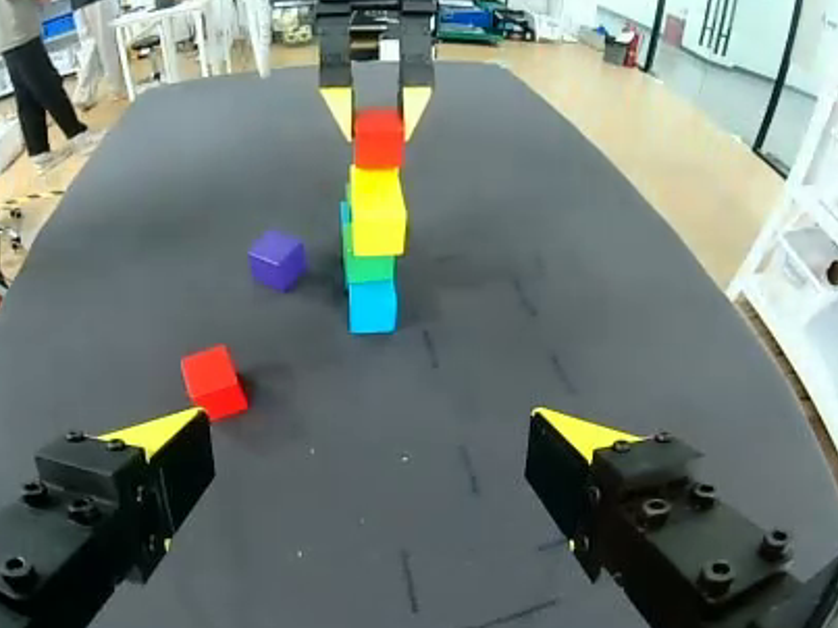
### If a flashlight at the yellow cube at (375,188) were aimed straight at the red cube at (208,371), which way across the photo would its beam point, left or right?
left

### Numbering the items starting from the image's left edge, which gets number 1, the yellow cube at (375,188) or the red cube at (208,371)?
the red cube

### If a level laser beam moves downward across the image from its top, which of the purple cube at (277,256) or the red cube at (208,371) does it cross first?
the purple cube

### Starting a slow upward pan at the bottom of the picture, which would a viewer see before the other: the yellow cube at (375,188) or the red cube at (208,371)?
the red cube

